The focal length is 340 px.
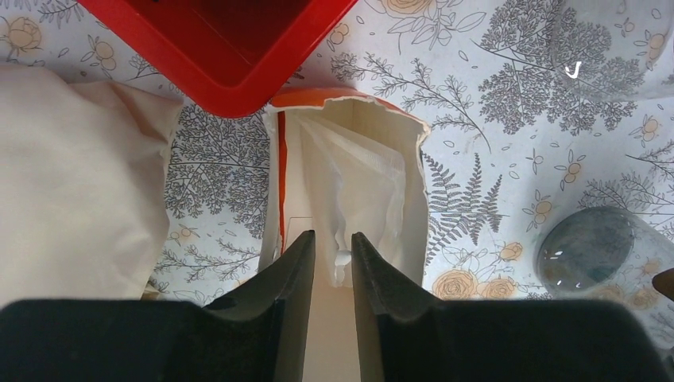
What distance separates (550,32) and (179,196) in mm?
279

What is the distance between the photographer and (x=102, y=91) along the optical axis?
7.56 inches

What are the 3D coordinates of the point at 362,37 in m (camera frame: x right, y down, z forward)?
(0.015, -0.100, 0.217)

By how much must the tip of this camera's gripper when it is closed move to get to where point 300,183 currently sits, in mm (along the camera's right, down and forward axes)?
(-25, -27, 92)

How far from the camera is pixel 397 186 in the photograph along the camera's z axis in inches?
5.00

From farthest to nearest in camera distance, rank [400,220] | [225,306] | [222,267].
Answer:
[222,267] → [400,220] → [225,306]

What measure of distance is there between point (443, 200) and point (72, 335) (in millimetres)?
254

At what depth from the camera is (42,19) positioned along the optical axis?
20.1cm

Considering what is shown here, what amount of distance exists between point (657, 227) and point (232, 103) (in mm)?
352

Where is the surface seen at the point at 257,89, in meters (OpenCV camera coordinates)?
(-0.035, -0.046, 0.148)

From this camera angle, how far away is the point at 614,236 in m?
0.28

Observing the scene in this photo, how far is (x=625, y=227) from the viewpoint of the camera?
0.28 meters

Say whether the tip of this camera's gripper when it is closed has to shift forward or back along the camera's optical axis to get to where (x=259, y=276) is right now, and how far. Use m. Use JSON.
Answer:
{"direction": "back", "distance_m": 0.054}

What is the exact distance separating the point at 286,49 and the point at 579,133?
228mm

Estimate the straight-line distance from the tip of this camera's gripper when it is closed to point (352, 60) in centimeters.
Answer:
12.8

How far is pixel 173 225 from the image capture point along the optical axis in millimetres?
255

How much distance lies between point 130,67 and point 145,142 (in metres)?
0.06

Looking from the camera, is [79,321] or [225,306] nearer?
[79,321]

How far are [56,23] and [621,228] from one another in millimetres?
433

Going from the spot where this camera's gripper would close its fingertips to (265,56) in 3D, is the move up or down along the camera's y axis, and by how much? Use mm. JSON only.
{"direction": "up", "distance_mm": 77}

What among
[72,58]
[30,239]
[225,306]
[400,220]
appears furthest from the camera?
[72,58]

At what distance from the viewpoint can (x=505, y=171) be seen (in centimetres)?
25.7

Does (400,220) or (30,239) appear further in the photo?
(30,239)

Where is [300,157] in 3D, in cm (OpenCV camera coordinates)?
(-2.6, -2.5, 23.2)

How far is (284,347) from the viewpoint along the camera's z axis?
0.07 meters

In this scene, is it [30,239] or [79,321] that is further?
[30,239]

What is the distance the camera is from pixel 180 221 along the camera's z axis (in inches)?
10.01
